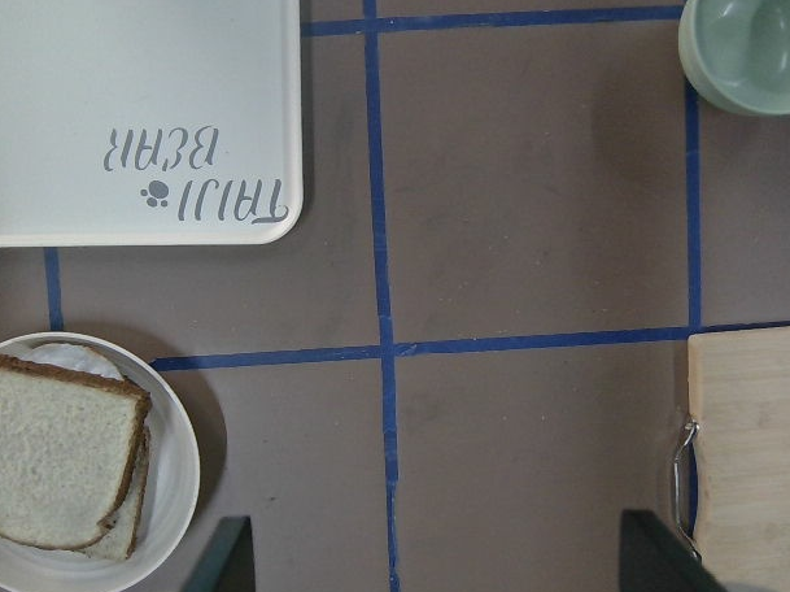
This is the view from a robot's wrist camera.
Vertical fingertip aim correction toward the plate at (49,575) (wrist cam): Down
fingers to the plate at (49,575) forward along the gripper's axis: 27.6 cm
